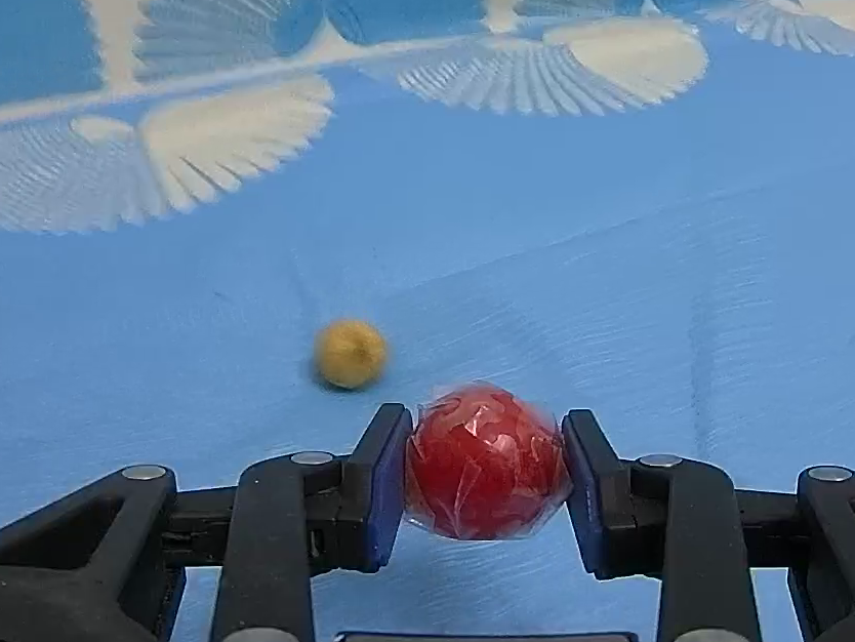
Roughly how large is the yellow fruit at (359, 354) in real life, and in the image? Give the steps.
True size ≈ 2.6 cm
Endpoints: (315, 354), (387, 354)
Size in pixels = 387 - 315 = 72 px
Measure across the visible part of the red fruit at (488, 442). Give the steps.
True size ≈ 2.7 cm
Endpoints: (488, 386), (488, 538)
Size in pixels = 538 - 386 = 152 px
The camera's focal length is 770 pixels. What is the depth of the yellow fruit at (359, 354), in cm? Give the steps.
Depth = focal length · true size / size in pixels = 770 · 2.6 / 72 = 27.8 cm
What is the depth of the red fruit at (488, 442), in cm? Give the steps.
Depth = focal length · true size / size in pixels = 770 · 2.7 / 152 = 13.7 cm
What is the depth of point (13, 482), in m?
0.224
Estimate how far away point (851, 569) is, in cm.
6.7
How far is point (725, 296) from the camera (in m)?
0.321
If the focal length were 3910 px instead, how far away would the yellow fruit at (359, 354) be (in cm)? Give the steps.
Depth = focal length · true size / size in pixels = 3910 · 2.6 / 72 = 141.2 cm
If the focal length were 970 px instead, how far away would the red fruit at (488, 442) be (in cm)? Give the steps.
Depth = focal length · true size / size in pixels = 970 · 2.7 / 152 = 17.2 cm
